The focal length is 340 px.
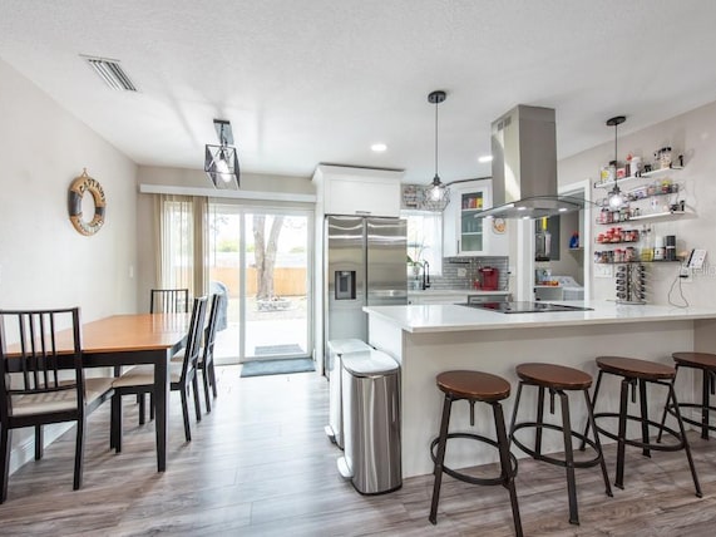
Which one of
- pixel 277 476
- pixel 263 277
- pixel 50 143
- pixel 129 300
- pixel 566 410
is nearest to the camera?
pixel 566 410

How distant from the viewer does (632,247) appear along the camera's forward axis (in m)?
3.12

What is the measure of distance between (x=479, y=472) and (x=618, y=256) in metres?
2.38

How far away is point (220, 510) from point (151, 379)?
1024 millimetres

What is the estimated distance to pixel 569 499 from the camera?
1.67m

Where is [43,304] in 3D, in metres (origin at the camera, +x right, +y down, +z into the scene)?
(-2.19, 0.25, 2.33)

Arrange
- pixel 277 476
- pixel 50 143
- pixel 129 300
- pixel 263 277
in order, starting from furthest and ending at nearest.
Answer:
1. pixel 263 277
2. pixel 129 300
3. pixel 50 143
4. pixel 277 476

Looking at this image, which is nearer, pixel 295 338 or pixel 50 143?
pixel 50 143

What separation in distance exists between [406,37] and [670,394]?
2.51 metres

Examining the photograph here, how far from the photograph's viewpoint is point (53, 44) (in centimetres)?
184

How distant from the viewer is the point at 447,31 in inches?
69.8

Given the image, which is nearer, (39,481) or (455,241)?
(39,481)

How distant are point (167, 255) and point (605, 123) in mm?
4646

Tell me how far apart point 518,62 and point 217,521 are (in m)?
3.00

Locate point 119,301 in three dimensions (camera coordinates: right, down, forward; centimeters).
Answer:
(-251, 35, 355)

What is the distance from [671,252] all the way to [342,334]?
305 cm

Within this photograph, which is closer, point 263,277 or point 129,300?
point 129,300

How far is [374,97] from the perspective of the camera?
2447 mm

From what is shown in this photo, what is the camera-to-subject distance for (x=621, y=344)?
239 cm

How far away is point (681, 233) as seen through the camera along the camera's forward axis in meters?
2.79

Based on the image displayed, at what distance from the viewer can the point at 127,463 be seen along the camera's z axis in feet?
7.09

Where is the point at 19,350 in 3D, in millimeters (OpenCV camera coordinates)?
(-1934, 469, 1917)

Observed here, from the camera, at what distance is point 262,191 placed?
4363 millimetres
